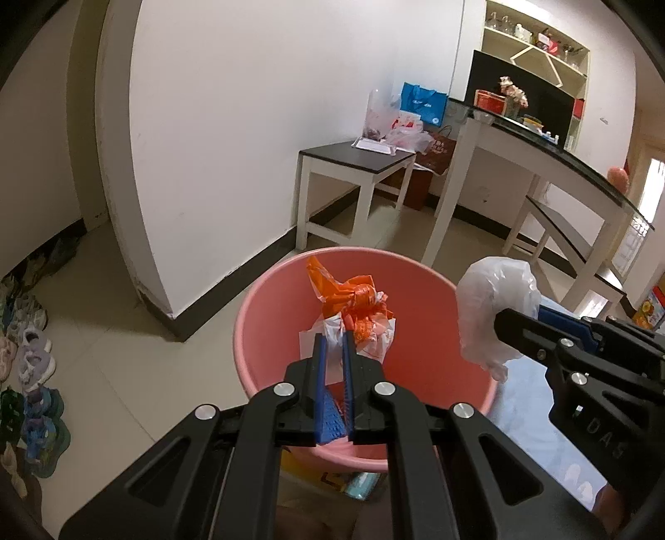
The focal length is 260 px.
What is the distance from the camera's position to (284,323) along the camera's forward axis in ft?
0.852

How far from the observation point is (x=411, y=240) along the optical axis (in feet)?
4.649

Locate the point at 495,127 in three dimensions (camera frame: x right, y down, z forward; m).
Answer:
(0.449, -0.406, 0.521)

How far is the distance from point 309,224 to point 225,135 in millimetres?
587

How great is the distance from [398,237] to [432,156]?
0.683 meters

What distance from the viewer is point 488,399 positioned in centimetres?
15.0

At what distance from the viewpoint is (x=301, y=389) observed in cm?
8.5

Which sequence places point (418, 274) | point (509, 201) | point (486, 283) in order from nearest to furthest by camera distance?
point (486, 283) < point (418, 274) < point (509, 201)

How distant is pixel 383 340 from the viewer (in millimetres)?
139

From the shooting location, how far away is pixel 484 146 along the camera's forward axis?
0.574 m

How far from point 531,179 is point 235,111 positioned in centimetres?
190.5

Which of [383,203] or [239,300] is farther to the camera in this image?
[383,203]

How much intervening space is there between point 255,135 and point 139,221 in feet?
1.350

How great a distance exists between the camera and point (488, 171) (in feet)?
4.973

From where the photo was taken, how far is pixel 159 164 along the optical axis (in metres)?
0.420

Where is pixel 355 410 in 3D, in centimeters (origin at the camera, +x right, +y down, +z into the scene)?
(0.7, 4.4, 7.3)

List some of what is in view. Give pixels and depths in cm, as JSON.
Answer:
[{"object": "pink bucket", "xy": [266, 332], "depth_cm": 22.7}, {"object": "orange-and-white wrapper", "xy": [353, 316], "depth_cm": 13.9}]

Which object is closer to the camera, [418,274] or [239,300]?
[418,274]
